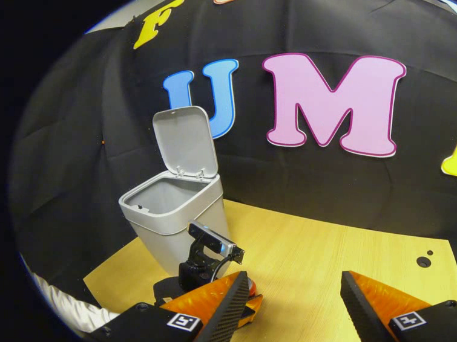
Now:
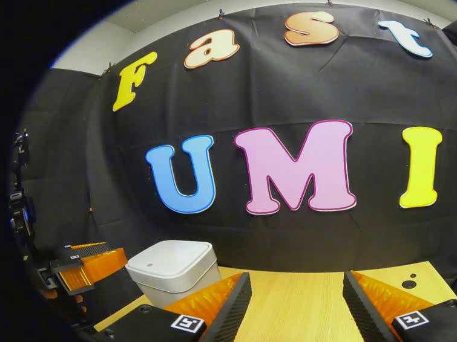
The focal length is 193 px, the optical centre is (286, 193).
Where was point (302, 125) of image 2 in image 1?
[346, 57]
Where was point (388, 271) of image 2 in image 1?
[407, 241]
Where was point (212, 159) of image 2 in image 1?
[235, 82]
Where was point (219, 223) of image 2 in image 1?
[234, 152]
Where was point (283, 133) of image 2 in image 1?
[321, 62]
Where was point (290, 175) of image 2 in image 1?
[324, 106]
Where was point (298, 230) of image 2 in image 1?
[323, 171]
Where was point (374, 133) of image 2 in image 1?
[429, 85]
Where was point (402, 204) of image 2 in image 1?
[444, 169]
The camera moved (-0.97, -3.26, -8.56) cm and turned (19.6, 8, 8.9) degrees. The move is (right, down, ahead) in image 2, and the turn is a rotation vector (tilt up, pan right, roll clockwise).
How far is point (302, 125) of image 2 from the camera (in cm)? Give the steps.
In image 1: (346, 57)
Lens distortion: too large to triangulate
Depth by eye ≈ 59.8 cm
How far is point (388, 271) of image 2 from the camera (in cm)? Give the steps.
In image 1: (407, 241)
Lens distortion: too large to triangulate
Depth by eye ≈ 69.6 cm
